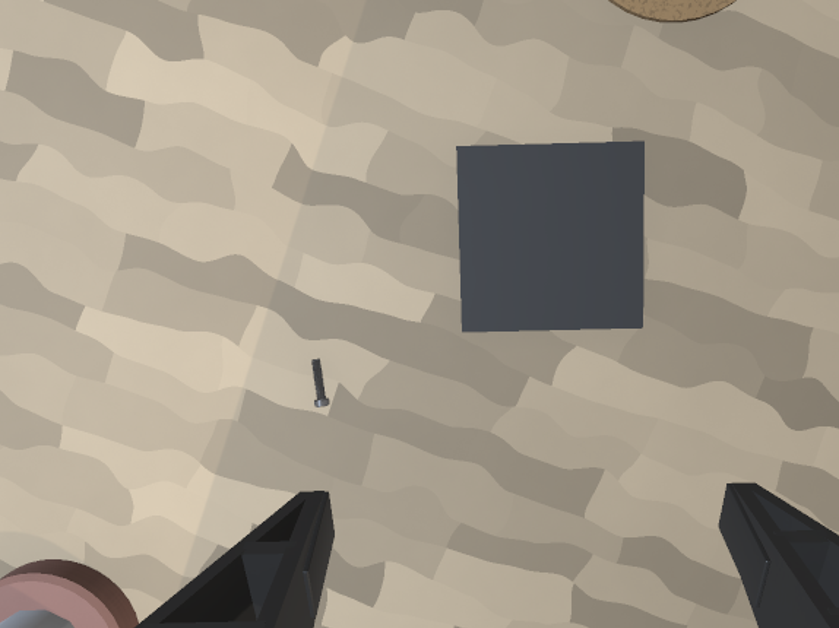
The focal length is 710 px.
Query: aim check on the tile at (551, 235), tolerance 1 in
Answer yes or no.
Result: No
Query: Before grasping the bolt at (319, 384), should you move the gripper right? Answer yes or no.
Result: No
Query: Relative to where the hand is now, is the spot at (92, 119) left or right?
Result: That's left.
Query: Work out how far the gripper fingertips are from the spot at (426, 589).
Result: The gap is 27 cm.
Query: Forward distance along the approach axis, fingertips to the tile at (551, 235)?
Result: 24 cm from the fingertips.
